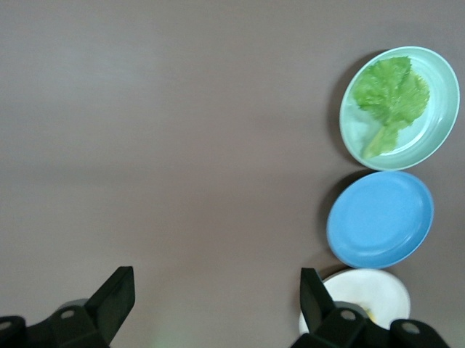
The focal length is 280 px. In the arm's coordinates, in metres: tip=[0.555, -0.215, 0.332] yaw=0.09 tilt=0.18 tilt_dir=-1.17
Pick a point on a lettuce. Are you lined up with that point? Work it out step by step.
Lettuce: at (392, 90)
Going straight down, the gripper lands at: (217, 163)
Offset right in the picture ≈ 0.288 m
Offset up in the picture ≈ 0.118 m
Picture right, in the arm's axes = (cos(yaw), sin(yaw)) = (cos(0.09), sin(0.09)) = (0.996, 0.090)
Picture up, in the arm's axes = (-sin(yaw), cos(yaw)) = (-0.090, 0.996)
Move = offset right × picture right + offset up × picture up = 0.288 × (0.996, 0.090) + 0.118 × (-0.090, 0.996) = (0.276, 0.143) m
Target = tip + move = (0.555, -0.215) + (0.276, 0.143) = (0.831, -0.072) m
Distance to move = √(0.276² + 0.143²) = 0.311 m
Lined up (within 0.02 m)? 0.311 ≥ 0.02, so no
